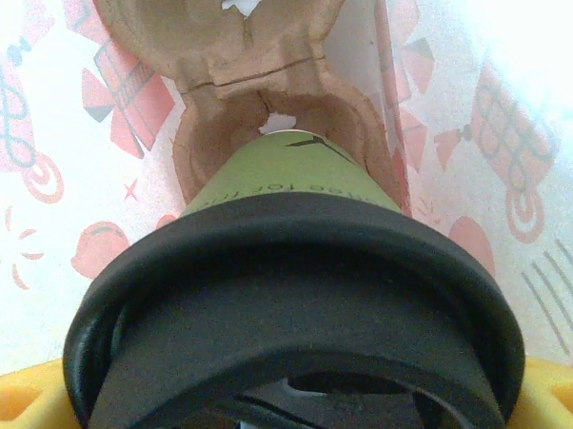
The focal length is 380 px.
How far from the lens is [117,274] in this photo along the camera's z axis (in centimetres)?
6.0

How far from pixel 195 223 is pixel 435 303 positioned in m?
0.043

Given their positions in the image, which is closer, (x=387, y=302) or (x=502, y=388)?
(x=387, y=302)

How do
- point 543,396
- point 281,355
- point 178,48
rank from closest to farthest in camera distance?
point 281,355, point 543,396, point 178,48

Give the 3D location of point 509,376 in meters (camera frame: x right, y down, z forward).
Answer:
(0.046, 0.034, 0.075)

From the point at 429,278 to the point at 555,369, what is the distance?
39 mm

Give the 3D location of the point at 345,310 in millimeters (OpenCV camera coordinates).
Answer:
(9, 14, 54)

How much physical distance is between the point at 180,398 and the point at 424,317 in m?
0.039

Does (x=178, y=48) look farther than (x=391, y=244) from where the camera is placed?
Yes

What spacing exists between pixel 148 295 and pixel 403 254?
4.4 centimetres

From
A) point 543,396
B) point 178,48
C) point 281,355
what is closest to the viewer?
point 281,355

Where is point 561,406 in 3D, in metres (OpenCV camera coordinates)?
(0.052, 0.036, 0.068)

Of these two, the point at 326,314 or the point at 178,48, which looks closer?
the point at 326,314

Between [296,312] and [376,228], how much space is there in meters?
0.017

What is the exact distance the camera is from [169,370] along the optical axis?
0.178 ft

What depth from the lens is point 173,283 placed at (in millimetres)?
64

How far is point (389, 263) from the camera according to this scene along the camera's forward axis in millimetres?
63

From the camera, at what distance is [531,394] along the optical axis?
0.245ft

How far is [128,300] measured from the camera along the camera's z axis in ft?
0.211

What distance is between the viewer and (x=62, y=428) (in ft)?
0.259

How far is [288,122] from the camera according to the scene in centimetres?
20.0

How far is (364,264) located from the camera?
0.062m
